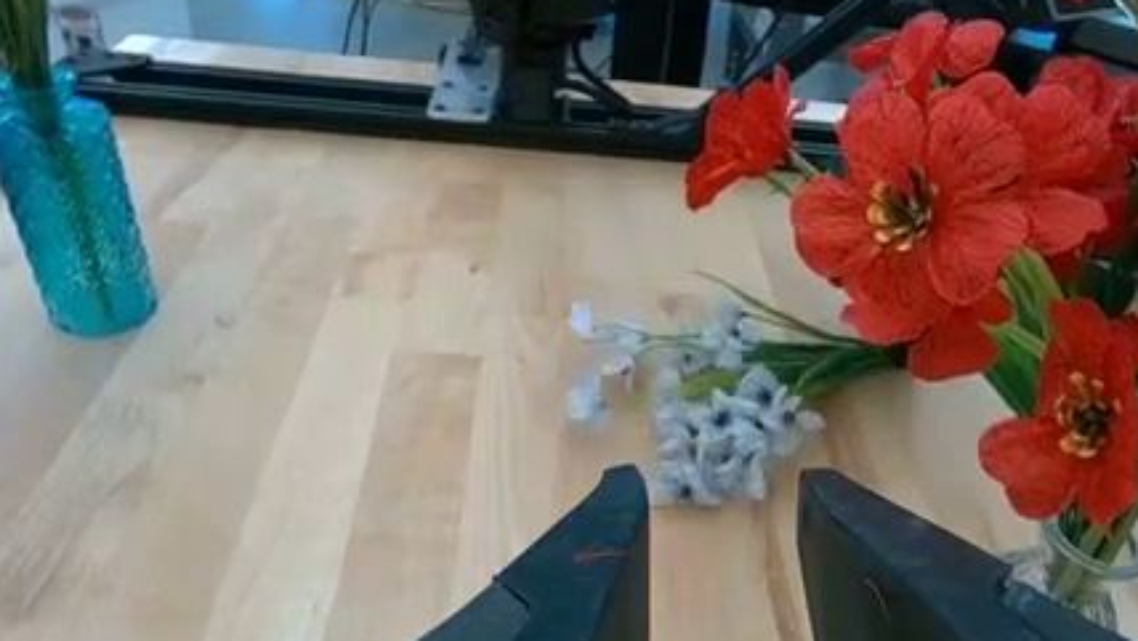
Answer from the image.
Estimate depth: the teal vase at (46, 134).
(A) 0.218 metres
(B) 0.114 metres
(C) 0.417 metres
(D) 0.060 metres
C
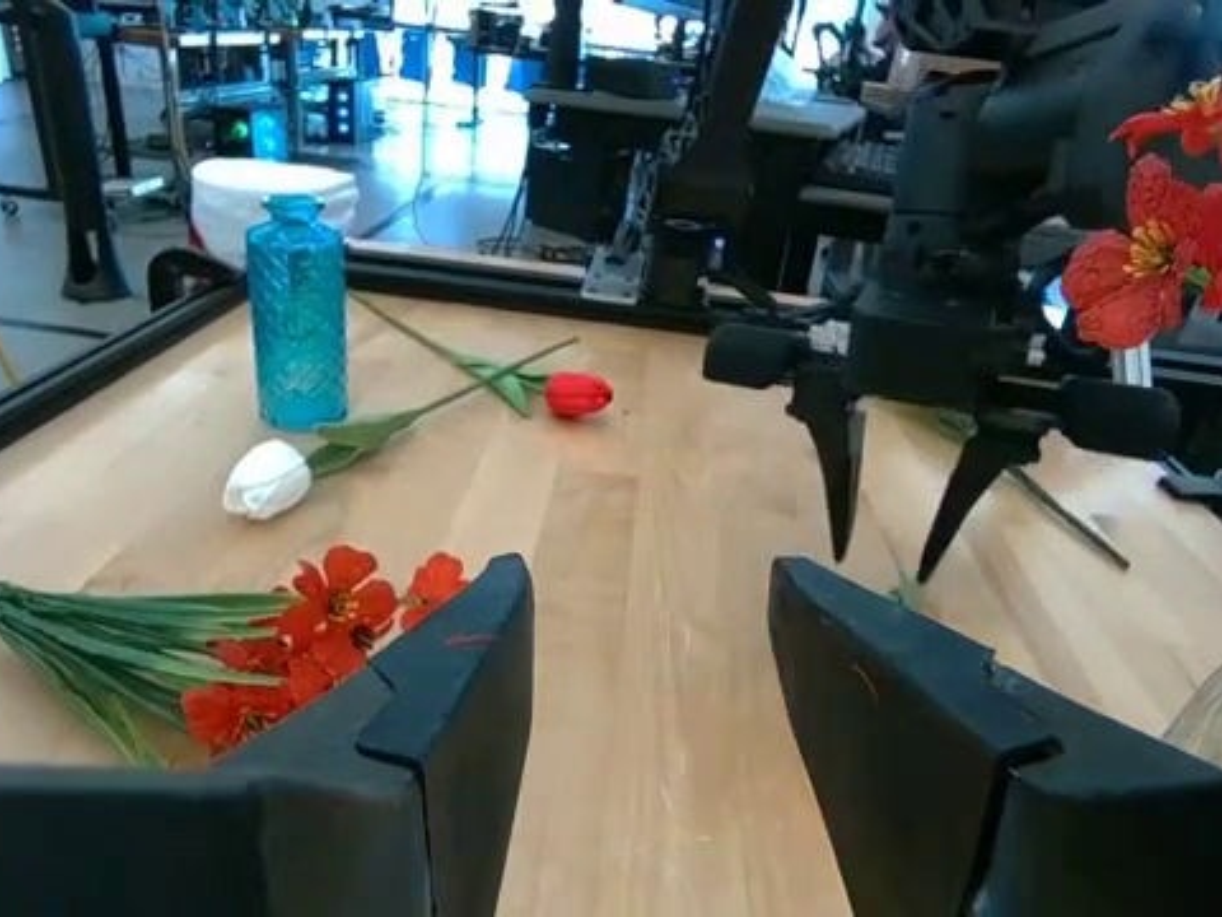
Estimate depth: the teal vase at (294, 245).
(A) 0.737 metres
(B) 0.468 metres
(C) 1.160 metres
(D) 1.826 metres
B
